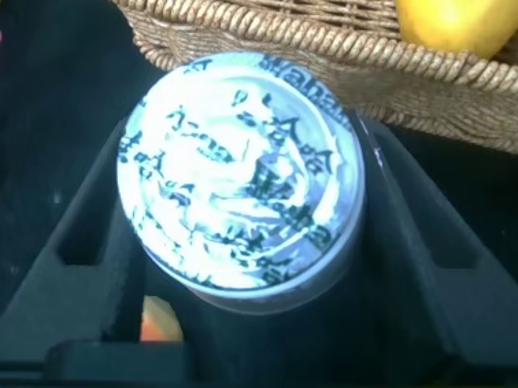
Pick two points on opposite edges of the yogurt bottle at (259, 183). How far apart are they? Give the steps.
Real size ~ 5.1 cm
Endpoints: (118, 183), (365, 183)
Size in the image = 365 - 118 = 247 px
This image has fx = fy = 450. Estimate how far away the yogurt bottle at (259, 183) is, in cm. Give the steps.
Distance = focal length * real size / size in the image = 450 * 5.1 / 247 = 9.3 cm
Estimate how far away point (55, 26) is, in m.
0.23
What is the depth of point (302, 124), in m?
0.09
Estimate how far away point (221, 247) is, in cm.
8.4
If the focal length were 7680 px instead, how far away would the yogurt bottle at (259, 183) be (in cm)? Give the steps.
Distance = focal length * real size / size in the image = 7680 * 5.1 / 247 = 158.6 cm
